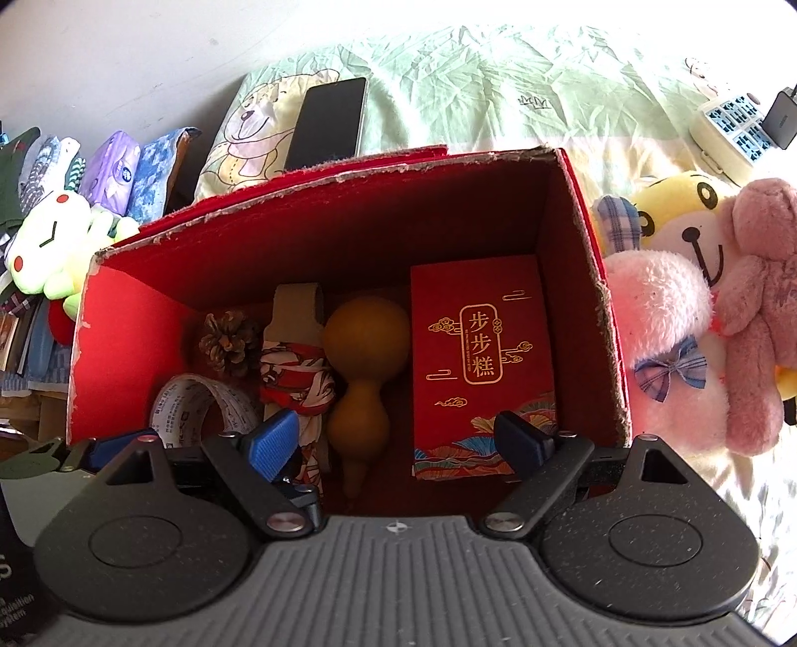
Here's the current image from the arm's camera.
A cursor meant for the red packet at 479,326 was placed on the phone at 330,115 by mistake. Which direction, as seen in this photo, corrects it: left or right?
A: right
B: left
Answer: A
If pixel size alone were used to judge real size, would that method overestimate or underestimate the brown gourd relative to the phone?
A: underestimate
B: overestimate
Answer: B
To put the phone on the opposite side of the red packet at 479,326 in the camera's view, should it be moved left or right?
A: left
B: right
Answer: B
